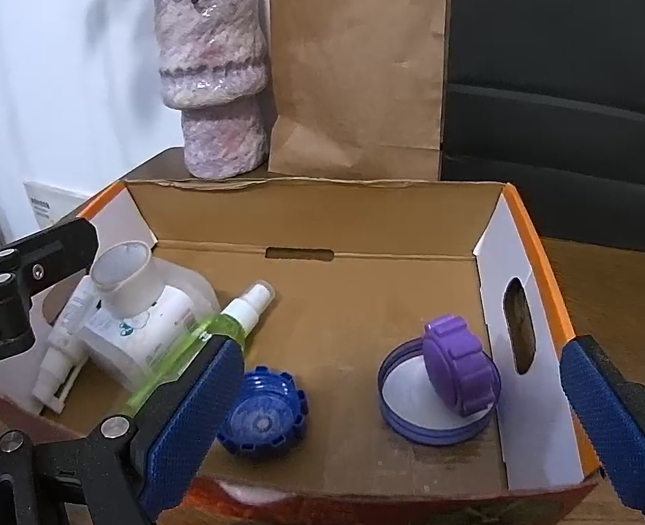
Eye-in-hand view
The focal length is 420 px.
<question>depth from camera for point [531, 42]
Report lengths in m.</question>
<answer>0.259</answer>
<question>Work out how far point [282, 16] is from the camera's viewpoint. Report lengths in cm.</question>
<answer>40.0</answer>
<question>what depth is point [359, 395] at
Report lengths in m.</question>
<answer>0.233</answer>
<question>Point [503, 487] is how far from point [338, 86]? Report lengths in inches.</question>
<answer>14.5</answer>
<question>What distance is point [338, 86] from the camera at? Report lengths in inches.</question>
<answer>15.4</answer>
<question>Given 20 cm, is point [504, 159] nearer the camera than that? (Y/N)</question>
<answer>N</answer>
